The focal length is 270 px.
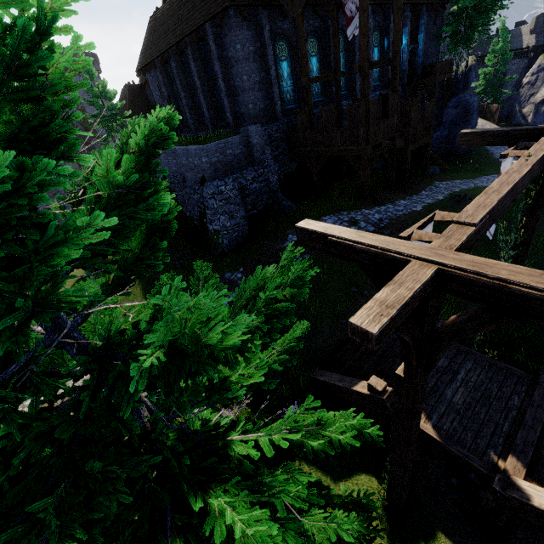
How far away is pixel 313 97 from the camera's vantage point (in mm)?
20469

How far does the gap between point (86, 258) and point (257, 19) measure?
1986 cm

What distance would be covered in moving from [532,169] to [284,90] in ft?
60.6

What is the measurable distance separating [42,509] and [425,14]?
126 feet

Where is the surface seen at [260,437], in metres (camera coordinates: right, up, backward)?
(-0.15, -2.15, -3.53)

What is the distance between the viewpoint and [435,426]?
6293 mm

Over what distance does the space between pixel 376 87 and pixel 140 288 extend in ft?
86.5

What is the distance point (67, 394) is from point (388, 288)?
279cm

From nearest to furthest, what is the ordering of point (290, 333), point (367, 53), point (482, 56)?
point (290, 333) → point (367, 53) → point (482, 56)

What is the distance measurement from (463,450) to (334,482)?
2980mm

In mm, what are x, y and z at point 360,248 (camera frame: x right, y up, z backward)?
(1026, 270, -3143)

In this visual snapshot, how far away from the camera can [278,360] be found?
4.73 meters

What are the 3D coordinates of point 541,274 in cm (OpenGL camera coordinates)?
(215, -2, -217)

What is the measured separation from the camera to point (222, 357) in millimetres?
2896

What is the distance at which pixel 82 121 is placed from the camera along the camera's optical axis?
52719mm

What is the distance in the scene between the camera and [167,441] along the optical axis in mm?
2912

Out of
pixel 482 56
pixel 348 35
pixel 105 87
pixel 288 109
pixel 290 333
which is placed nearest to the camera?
pixel 290 333

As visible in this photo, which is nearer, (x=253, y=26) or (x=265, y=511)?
(x=265, y=511)

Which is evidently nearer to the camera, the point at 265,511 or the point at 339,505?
the point at 265,511

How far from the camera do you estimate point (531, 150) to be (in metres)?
4.55

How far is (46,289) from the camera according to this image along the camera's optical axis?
68.8 inches

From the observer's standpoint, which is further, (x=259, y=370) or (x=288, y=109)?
(x=288, y=109)

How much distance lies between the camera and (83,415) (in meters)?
2.00
